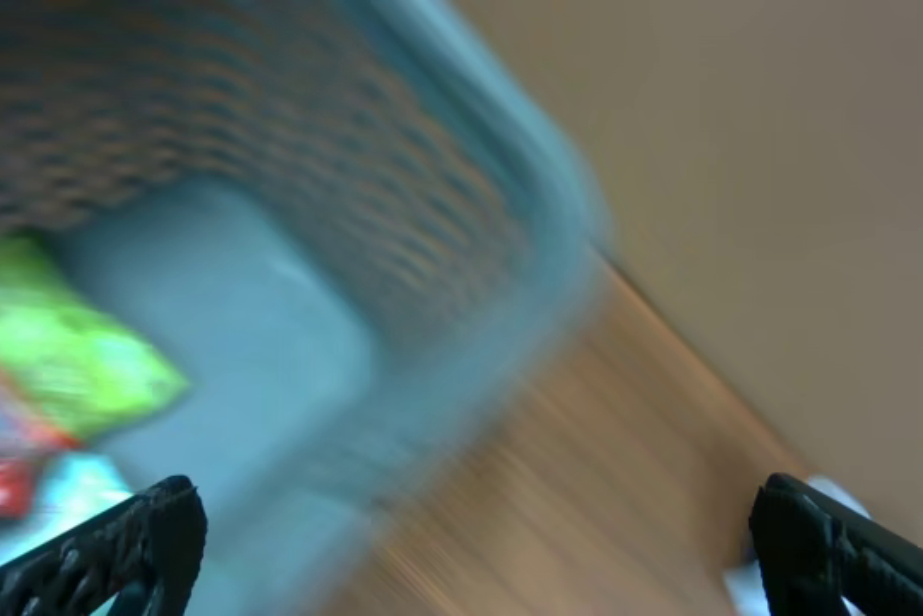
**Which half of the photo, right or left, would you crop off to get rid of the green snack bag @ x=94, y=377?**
Left.

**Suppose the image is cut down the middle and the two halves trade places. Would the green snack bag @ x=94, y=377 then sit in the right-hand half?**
Yes.

